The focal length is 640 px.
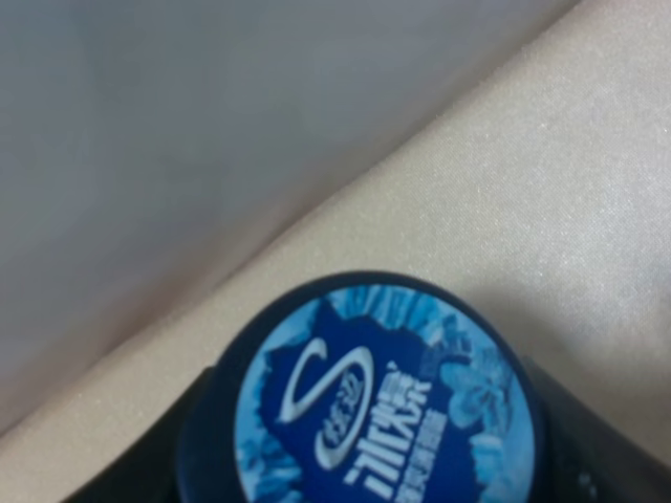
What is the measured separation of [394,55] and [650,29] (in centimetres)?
8.7

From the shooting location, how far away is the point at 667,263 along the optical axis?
184 millimetres

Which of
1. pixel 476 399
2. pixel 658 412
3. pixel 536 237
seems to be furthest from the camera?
pixel 536 237

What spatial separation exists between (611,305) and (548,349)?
0.88 inches

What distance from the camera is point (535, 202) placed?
19.4cm

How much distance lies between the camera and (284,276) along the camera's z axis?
0.643ft

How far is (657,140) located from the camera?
197 mm

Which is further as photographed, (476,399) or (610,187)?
(610,187)

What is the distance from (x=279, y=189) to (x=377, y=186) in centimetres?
3.1

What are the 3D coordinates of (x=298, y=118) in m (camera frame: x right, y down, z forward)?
(-0.011, -0.039, 0.193)

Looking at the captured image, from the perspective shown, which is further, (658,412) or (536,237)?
(536,237)

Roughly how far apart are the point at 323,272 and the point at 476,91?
0.259 feet

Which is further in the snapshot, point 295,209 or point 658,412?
point 295,209

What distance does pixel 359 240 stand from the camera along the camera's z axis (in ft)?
0.646

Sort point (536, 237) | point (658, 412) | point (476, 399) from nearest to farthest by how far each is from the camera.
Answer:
1. point (476, 399)
2. point (658, 412)
3. point (536, 237)

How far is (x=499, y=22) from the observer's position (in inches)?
8.31

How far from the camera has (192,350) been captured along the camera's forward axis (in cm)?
19.1

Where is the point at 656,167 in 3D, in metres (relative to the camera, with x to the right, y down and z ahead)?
(0.097, -0.025, 0.195)

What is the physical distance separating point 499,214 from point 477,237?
0.010m

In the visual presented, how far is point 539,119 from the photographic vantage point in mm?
204

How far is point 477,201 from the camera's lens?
0.645ft

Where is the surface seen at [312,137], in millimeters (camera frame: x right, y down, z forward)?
(-7, -35, 200)

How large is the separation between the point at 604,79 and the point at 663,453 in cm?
11.5
